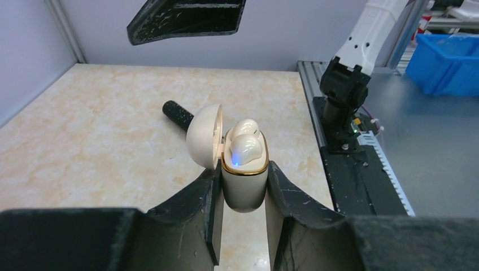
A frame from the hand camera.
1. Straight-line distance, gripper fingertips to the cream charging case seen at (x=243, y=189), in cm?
4.0 cm from the fingertips.
